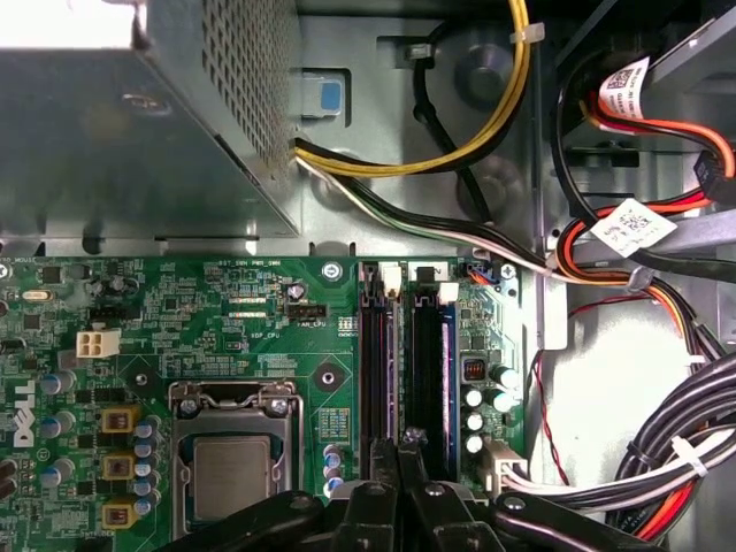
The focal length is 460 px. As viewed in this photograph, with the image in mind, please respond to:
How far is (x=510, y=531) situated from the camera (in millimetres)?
97

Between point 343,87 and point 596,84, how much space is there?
10.3 centimetres

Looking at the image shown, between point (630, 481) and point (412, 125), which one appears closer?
point (630, 481)

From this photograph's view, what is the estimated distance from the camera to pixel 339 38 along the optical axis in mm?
202

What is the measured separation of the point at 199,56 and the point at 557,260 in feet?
0.477

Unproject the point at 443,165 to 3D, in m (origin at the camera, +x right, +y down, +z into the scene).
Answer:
(0.026, -0.040, 0.154)

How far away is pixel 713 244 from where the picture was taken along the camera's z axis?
0.104 metres

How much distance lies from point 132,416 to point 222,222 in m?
0.086

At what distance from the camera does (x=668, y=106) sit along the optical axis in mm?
150

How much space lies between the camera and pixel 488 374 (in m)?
0.185

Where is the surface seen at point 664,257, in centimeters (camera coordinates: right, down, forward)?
(8.2, -0.7, 12.4)

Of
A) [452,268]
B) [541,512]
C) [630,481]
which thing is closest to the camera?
[541,512]

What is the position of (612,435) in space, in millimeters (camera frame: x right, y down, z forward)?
(112, 70, 205)

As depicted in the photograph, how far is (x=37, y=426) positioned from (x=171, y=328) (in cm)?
6.6

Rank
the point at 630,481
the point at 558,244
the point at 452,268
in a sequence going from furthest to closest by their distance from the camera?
the point at 452,268 → the point at 558,244 → the point at 630,481

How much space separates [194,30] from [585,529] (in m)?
0.112

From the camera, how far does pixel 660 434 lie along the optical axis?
144mm

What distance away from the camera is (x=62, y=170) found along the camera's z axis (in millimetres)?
90

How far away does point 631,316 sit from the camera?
208mm

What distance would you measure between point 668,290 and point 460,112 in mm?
111

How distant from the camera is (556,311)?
19.5 centimetres

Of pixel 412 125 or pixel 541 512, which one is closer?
pixel 541 512

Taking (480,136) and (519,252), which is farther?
(519,252)
